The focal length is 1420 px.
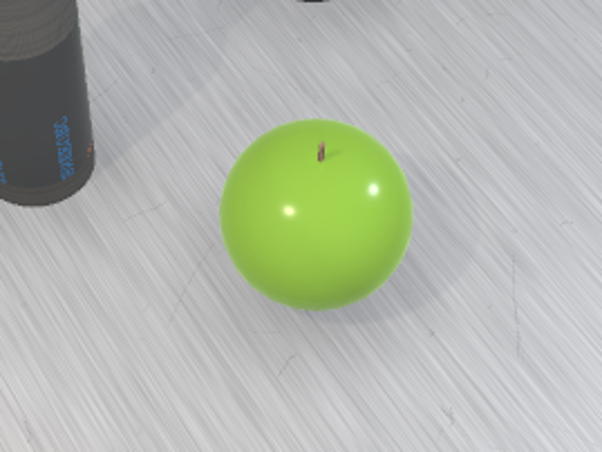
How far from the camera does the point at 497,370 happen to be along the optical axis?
1.994 ft

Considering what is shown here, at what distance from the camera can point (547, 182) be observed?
0.668 metres

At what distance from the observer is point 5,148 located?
2.012 ft

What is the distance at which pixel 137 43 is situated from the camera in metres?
0.708

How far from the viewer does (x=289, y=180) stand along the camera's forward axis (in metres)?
0.569

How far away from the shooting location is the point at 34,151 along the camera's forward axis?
614mm

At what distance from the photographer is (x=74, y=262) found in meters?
0.630
